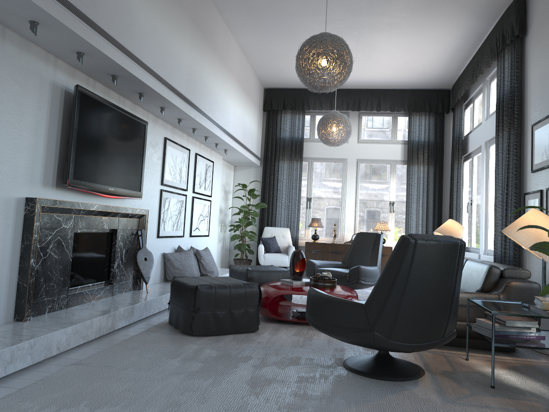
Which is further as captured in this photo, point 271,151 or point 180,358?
point 271,151

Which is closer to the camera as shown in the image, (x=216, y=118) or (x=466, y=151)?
(x=216, y=118)

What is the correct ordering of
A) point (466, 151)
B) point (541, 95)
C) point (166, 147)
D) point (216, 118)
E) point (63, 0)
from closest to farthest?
point (63, 0) → point (541, 95) → point (166, 147) → point (216, 118) → point (466, 151)

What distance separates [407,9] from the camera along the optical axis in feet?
17.4

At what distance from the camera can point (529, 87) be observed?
186 inches

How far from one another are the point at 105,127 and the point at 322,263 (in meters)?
3.19

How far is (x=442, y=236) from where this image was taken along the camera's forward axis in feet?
8.18

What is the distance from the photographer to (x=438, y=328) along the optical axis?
2.56 metres

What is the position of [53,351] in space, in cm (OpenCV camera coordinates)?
(-126, 94, 270)

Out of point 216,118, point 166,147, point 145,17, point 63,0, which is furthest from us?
point 216,118

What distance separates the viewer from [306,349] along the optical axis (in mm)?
3191

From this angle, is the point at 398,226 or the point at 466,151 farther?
the point at 398,226

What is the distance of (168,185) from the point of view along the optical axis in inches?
207

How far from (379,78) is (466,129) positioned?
1.59 metres

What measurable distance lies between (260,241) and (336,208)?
4.74ft

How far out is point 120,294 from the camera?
13.8 ft

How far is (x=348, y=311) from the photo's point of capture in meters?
2.62

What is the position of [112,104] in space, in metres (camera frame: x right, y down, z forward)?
(-1.28, -0.66, 3.77)

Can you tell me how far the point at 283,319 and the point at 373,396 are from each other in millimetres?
1690

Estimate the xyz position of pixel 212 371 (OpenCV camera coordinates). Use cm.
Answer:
(-34, 102, 262)

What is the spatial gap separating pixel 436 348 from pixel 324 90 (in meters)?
2.25

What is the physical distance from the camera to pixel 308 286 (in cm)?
423

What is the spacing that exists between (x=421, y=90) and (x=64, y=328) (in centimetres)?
690
